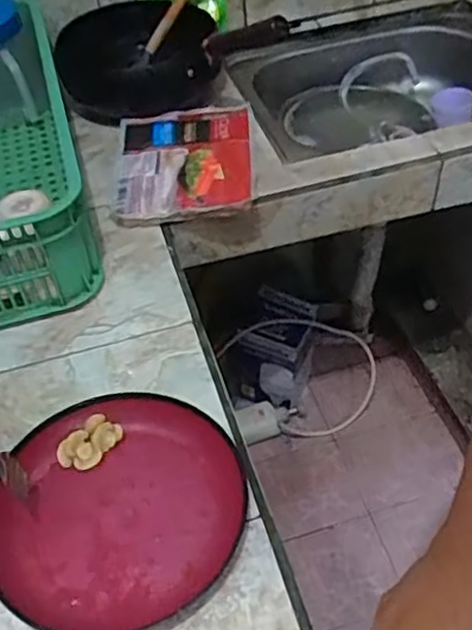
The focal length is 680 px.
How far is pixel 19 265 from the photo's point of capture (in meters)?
0.725

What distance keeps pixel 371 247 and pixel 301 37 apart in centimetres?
42.5

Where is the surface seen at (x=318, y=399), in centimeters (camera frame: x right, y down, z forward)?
(19.9, 20.4, 163.2)

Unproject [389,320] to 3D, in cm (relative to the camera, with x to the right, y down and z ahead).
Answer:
(39.6, 1.6, 174.6)

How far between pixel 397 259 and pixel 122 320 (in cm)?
110.2

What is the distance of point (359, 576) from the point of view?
1.364m

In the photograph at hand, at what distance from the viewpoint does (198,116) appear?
102.1cm

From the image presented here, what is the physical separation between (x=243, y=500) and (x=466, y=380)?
1086mm

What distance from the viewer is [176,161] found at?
938mm

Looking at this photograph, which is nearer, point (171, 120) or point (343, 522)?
point (171, 120)

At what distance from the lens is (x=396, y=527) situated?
1427 mm

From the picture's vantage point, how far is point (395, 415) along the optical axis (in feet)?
5.330

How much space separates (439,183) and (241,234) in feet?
0.984

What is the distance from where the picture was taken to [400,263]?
172.4 cm

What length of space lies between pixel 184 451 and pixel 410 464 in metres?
1.028

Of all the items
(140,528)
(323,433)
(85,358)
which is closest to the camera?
(140,528)

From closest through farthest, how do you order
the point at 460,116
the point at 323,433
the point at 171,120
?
the point at 171,120
the point at 460,116
the point at 323,433

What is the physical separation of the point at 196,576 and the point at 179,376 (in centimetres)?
21.8

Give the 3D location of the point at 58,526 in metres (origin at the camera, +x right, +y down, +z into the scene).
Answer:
(-0.157, 0.187, 0.597)

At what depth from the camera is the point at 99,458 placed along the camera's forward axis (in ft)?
2.075

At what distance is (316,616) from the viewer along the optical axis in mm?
1299

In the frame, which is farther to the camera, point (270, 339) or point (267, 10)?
point (270, 339)

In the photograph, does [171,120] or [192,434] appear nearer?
[192,434]
